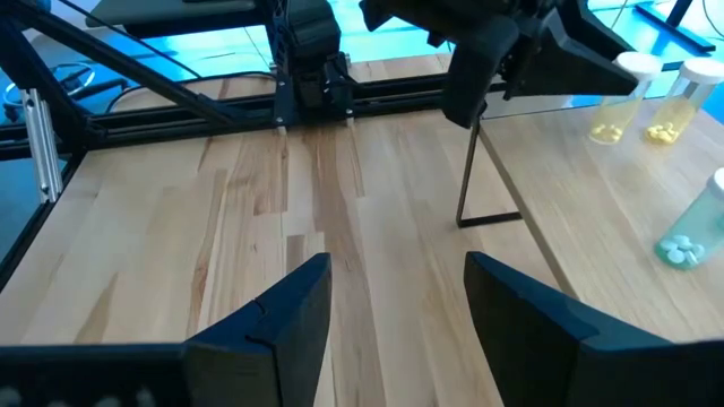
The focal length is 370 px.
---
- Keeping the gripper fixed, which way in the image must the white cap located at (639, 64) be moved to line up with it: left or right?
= left
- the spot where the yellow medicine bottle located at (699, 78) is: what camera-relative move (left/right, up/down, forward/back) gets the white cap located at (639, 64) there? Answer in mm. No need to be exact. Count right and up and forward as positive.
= (37, -12, -5)
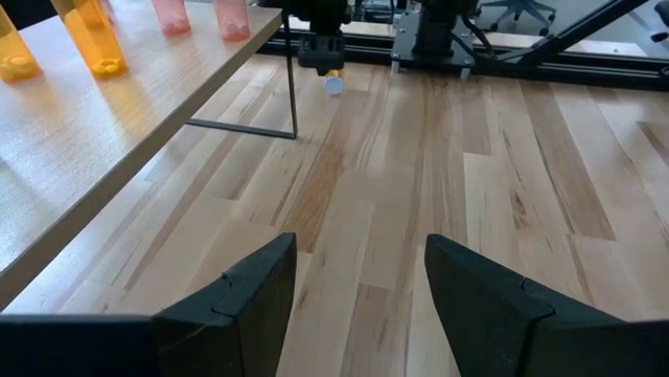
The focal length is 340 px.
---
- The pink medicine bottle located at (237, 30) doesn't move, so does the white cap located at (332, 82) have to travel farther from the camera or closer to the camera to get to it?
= closer
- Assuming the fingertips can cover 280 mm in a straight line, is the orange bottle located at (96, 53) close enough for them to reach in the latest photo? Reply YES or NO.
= YES
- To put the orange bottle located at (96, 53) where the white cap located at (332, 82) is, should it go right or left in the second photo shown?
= right
